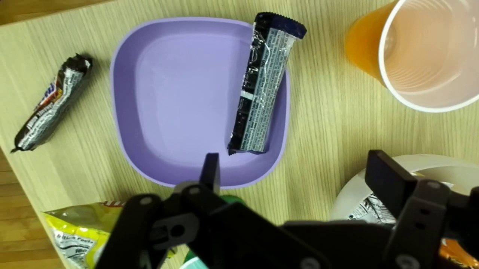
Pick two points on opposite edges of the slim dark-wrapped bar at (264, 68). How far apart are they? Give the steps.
True span ≈ 15.2 cm
Edges: (235, 152), (283, 16)
Span in pixels = √((283 - 235)² + (152 - 16)²) = 144 px
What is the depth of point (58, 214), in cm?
26.8
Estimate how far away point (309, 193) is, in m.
0.352
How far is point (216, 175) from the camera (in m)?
0.133
